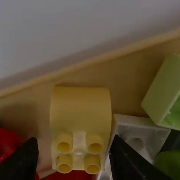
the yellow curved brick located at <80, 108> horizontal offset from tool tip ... right 4 mm
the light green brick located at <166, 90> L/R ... right
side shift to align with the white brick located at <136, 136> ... right 39 mm
